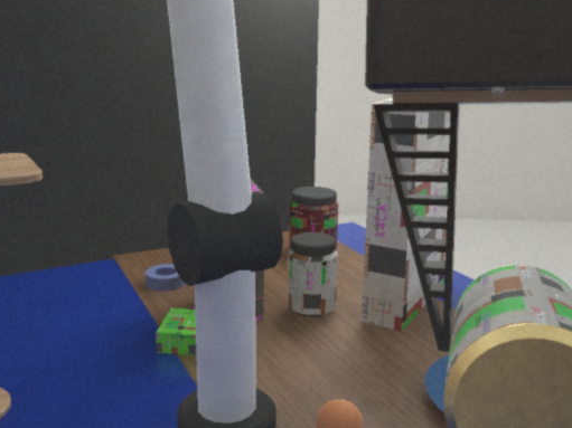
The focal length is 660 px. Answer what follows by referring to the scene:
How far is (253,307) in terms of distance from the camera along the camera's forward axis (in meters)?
0.565

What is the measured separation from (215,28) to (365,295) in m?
0.442

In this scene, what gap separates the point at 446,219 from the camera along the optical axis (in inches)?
11.96

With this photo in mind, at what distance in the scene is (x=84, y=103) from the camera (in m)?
1.140

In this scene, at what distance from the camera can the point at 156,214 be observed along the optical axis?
1.257 meters

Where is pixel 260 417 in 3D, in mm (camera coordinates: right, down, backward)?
(-23, 181, -584)

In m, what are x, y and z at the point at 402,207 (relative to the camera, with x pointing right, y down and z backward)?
(0.053, -0.003, -0.298)

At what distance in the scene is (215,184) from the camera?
1.710 feet

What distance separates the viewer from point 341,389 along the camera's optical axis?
69.6cm

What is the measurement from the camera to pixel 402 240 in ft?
2.608

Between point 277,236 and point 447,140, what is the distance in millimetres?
420

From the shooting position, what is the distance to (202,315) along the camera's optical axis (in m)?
0.553

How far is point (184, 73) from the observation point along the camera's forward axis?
516 millimetres

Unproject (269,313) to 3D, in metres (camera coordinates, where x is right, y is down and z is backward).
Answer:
(-0.022, 0.132, -0.872)
